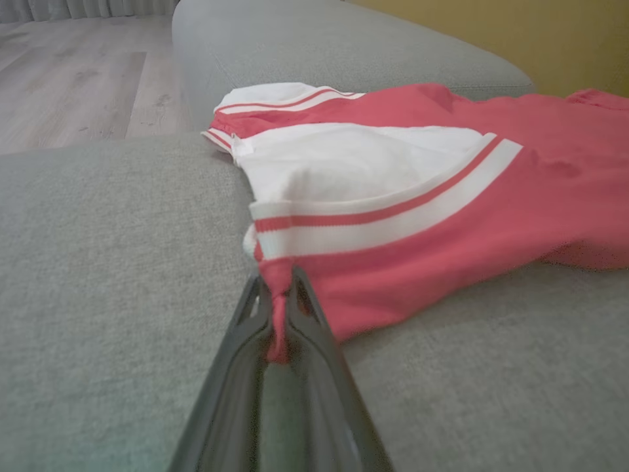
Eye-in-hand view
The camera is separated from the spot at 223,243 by 13.3 cm.
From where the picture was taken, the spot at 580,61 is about 57.3 cm away.
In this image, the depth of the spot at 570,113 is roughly 25.6 cm.
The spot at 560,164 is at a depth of 18.1 cm.
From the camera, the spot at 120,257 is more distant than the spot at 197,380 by 3.2 cm.
